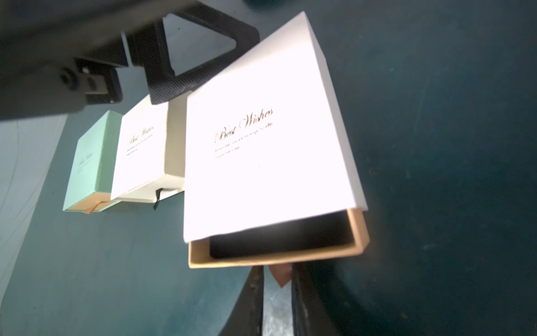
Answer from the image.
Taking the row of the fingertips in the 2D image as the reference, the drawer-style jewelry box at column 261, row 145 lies above it.
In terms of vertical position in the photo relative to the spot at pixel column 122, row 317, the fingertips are further up.
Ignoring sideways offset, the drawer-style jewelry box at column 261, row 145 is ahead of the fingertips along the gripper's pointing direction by 2.5 centimeters.
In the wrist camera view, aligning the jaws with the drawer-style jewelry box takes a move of 0.9 centimeters left and 5.5 centimeters up.
